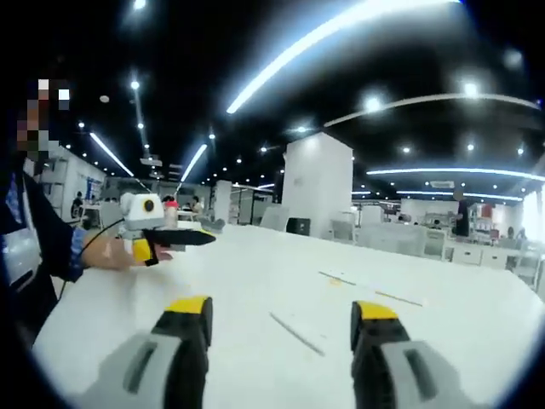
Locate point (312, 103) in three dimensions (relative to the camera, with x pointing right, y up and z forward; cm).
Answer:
(53.4, 177.9, 236.8)

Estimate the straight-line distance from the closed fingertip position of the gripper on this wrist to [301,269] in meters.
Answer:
0.344

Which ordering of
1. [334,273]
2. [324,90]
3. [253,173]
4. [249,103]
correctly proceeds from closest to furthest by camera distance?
[334,273] < [324,90] < [249,103] < [253,173]

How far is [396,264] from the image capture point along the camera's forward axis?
0.510m

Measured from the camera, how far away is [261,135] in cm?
346.3

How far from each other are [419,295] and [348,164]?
3.120 m

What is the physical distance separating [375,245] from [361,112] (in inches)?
87.45

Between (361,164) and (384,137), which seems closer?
(384,137)

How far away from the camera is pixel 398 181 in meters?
4.374

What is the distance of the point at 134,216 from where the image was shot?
0.786 ft

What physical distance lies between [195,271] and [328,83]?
262.4 cm

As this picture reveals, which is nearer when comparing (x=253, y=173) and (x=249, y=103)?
(x=249, y=103)

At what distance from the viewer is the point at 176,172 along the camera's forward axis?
487.9cm

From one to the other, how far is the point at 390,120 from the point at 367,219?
6.074 feet

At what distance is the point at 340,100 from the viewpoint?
2.182m

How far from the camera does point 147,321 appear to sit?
0.148 m

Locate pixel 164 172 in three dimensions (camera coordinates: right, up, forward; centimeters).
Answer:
(-366.4, 143.8, 483.5)

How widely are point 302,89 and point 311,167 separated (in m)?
1.265

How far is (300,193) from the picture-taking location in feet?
9.462

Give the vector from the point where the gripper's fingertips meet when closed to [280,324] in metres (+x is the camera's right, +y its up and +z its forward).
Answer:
(-0.008, -0.084, 0.076)

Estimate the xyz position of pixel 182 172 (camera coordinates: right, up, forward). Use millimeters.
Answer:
(-2970, 1384, 4899)

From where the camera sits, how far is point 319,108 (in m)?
2.456

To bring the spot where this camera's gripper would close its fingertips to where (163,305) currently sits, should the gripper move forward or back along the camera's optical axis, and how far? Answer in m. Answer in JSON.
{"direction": "forward", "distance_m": 0.068}

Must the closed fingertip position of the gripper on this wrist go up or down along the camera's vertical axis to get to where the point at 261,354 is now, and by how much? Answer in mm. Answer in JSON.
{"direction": "down", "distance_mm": 85}

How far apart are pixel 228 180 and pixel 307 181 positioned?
3327 millimetres

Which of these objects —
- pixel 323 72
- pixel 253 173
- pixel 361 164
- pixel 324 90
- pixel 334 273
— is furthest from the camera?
pixel 253 173
